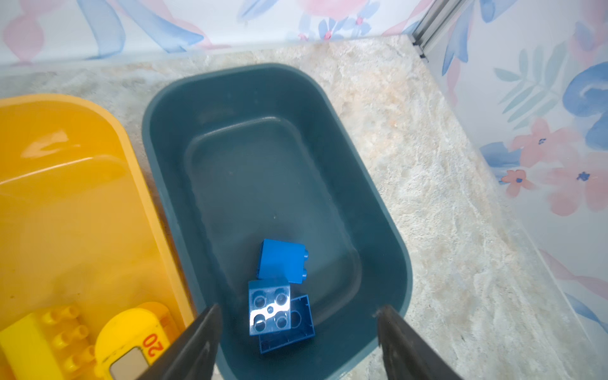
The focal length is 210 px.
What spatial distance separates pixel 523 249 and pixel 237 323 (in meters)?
0.402

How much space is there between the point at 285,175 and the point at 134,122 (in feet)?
0.550

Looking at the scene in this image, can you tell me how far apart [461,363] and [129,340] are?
0.324 m

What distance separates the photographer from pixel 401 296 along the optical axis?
17.6 centimetres

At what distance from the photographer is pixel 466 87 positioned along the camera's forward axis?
40.3 cm

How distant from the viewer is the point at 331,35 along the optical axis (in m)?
0.361

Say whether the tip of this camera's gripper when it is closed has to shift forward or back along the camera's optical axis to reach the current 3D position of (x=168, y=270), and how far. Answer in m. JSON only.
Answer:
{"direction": "forward", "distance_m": 0.043}

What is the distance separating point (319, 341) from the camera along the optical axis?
18.7 centimetres

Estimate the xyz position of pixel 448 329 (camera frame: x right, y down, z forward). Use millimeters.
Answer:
(174, 145, 246)

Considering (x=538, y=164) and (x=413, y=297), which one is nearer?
(x=413, y=297)

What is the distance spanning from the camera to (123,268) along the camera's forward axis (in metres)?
0.183

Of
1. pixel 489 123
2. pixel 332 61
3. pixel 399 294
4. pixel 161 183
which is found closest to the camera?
pixel 161 183

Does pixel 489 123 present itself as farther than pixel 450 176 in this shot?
Yes

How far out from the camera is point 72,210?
0.186 metres

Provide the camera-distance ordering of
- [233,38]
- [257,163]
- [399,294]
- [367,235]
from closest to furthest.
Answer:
[399,294]
[367,235]
[257,163]
[233,38]

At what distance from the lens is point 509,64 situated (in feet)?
1.123

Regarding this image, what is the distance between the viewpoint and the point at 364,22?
1.195 feet

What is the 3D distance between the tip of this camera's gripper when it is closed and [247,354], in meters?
0.110

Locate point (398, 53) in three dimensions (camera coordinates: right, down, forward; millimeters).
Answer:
(173, -229, 368)

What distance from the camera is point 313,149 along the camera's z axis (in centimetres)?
25.0

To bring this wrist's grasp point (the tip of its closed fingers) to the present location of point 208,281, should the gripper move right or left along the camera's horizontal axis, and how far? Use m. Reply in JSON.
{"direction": "left", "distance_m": 0.071}

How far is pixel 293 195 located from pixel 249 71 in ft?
0.405

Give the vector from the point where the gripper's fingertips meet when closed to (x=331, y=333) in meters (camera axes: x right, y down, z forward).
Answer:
(0.030, 0.064, 0.095)

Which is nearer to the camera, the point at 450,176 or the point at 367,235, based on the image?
the point at 367,235

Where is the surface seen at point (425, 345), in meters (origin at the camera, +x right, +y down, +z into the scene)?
(0.041, 0.045, 0.068)

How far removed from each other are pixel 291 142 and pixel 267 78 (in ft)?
0.234

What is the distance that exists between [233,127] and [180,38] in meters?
0.143
